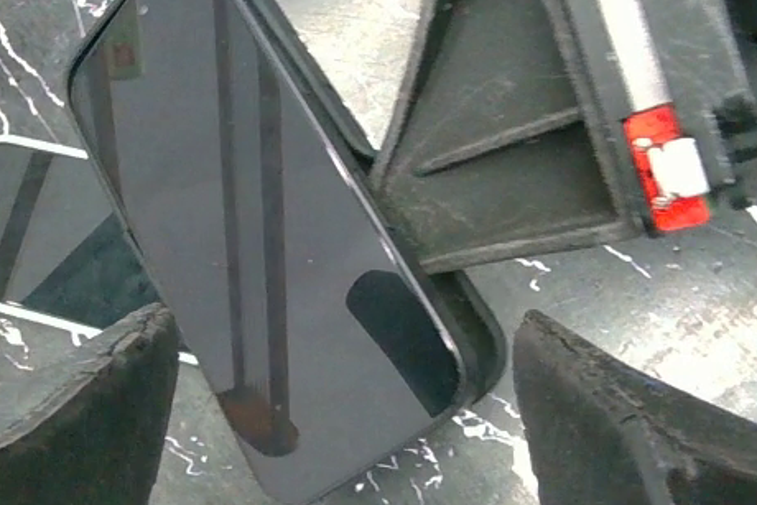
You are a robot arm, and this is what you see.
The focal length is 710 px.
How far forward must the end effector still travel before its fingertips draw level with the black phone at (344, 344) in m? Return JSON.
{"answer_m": 0.008}
